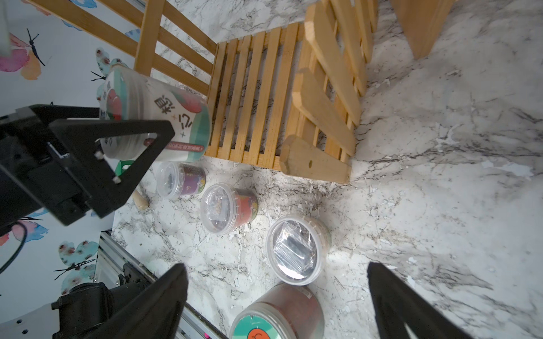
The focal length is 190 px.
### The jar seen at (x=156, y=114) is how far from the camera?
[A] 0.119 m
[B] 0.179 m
B

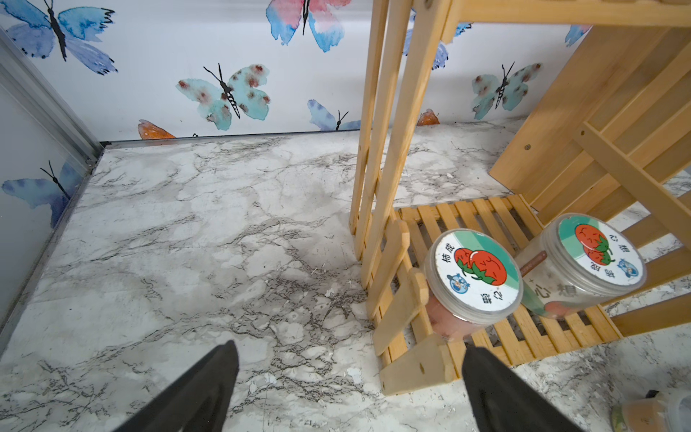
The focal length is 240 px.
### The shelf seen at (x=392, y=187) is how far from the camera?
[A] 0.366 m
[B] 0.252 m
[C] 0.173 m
C

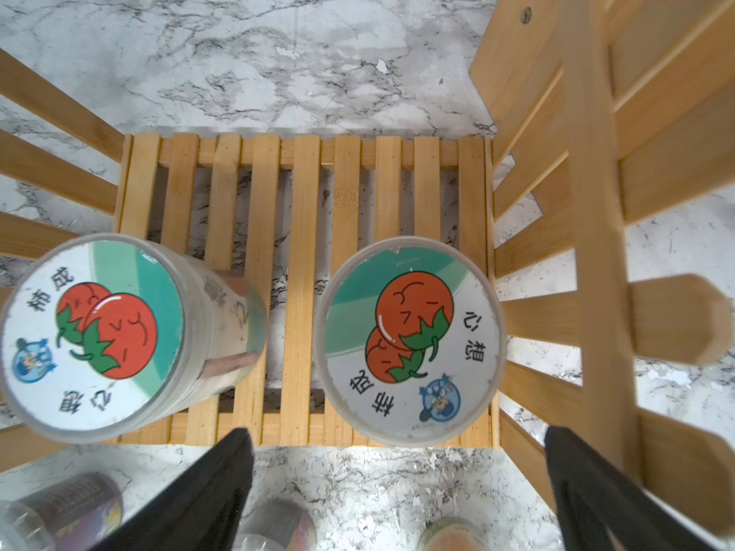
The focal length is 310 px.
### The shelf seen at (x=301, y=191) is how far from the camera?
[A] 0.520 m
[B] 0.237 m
B

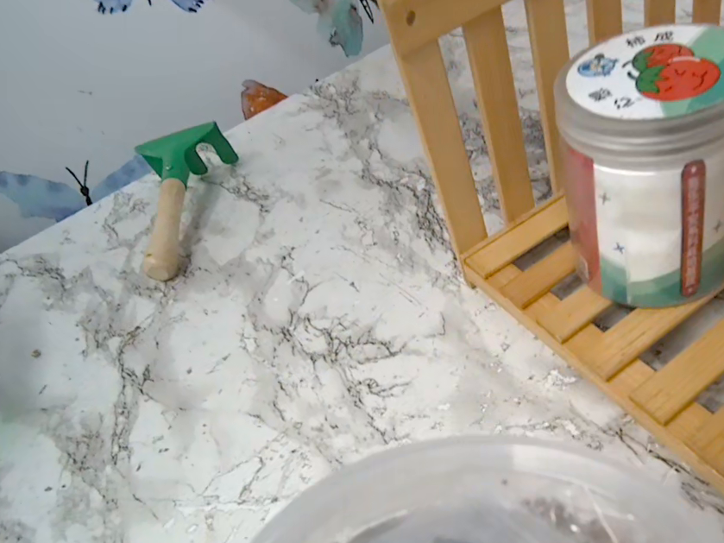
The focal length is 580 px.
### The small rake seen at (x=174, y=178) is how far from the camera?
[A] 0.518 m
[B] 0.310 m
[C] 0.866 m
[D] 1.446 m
A

